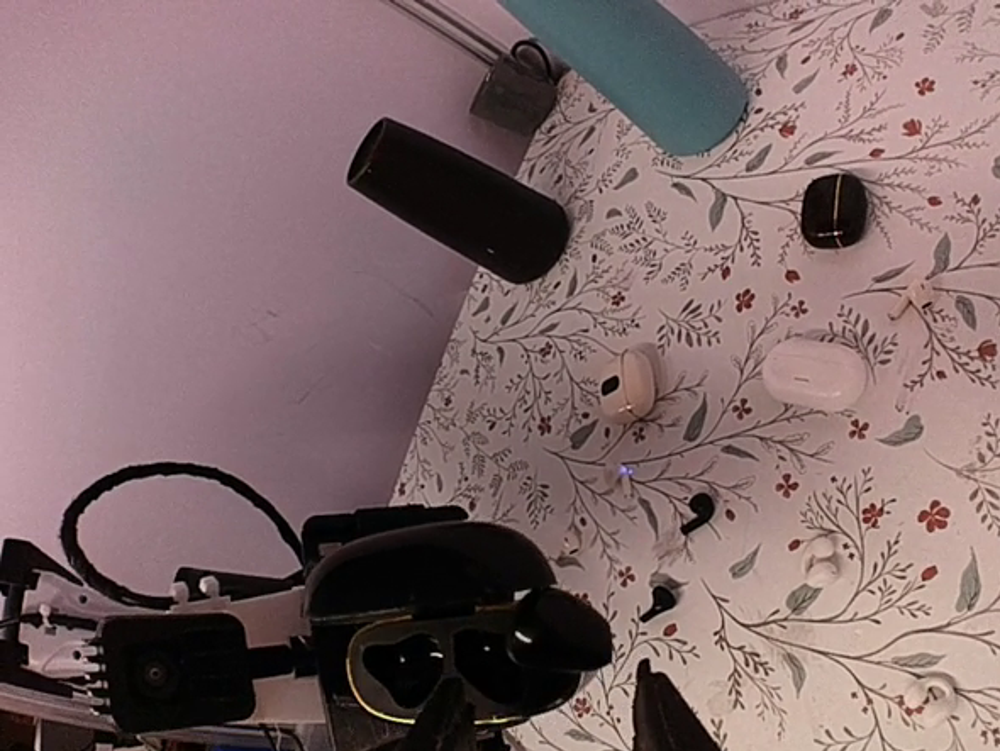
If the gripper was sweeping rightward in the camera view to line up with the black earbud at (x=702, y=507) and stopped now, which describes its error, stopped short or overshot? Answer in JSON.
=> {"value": "stopped short"}
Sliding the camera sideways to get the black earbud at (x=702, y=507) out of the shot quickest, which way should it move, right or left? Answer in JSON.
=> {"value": "left"}
